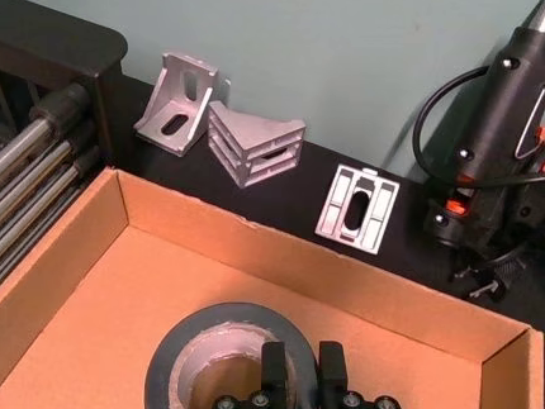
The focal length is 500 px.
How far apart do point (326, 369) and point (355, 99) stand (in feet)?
0.575

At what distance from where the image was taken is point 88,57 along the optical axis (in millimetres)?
205

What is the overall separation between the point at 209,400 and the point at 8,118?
17.0 centimetres

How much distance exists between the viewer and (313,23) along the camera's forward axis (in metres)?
0.270

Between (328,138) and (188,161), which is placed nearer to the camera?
(188,161)

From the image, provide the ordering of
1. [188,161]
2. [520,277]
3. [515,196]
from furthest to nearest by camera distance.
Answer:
[188,161] > [520,277] > [515,196]

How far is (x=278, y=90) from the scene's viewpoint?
0.311 m

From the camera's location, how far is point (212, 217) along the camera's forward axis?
0.749ft

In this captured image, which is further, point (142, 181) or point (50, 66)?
point (142, 181)

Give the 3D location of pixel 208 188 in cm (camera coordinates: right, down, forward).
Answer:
(-3.6, -0.9, 28.4)

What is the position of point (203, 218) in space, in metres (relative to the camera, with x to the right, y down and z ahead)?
(-0.032, 0.006, 0.231)

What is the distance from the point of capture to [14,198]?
0.626 feet

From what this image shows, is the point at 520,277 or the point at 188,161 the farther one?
the point at 188,161

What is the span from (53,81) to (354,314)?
0.558ft

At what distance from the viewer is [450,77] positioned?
25.8 centimetres

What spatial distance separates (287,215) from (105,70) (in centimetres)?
12.1

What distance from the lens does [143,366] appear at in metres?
0.214

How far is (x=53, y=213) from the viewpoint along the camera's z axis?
221 mm

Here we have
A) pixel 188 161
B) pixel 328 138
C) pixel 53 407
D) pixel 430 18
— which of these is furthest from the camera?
pixel 328 138

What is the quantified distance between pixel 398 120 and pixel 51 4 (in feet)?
0.807

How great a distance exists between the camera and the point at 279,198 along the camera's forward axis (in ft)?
0.930

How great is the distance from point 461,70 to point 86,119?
0.601ft

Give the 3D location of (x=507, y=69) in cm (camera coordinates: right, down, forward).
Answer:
(10.0, -5.8, 21.0)
